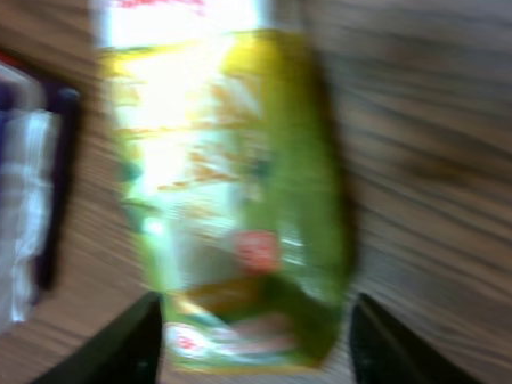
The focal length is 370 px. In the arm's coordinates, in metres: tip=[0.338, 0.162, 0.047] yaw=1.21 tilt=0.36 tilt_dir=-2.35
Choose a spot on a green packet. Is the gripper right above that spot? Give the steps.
Green packet: at (233, 195)
Going straight down, the gripper lands at: (269, 285)
Error right in the picture ≈ -0.012 m
Error up in the picture ≈ 0.025 m
Picture right, in the arm's axes = (cos(yaw), sin(yaw)) = (cos(1.21), sin(1.21)) = (0.353, 0.936)
Picture up, in the arm's axes = (-sin(yaw), cos(yaw)) = (-0.936, 0.353)
Move = error right × picture right + error up × picture up = -0.012 × (0.353, 0.936) + 0.025 × (-0.936, 0.353) = (-0.028, -0.002) m
Target = tip + move = (0.338, 0.162) + (-0.028, -0.002) = (0.310, 0.160) m
Length of the move = √((-0.028)² + (-0.002)²) = 0.028 m
Lined up (within 0.02 m)? 0.028 ≥ 0.02, so no
